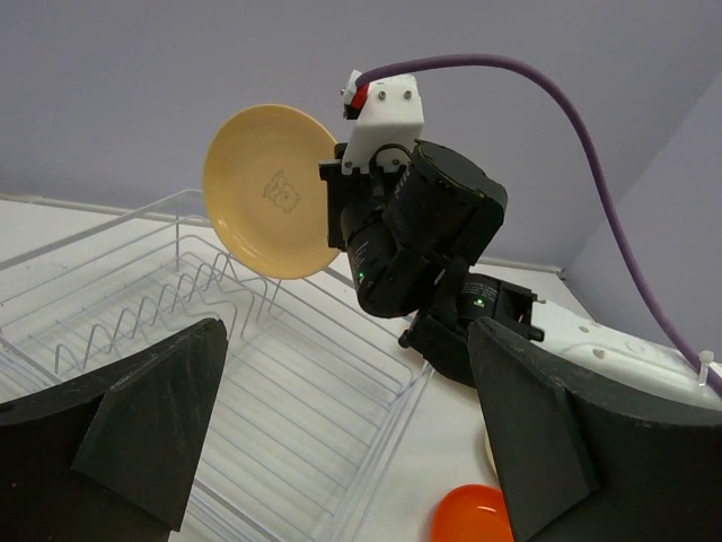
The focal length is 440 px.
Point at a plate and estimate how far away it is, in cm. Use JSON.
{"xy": [264, 189], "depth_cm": 52.6}
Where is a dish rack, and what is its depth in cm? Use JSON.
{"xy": [319, 394], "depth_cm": 55.1}
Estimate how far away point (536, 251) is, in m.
1.039
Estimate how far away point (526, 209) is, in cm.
94.1
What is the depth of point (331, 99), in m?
0.680
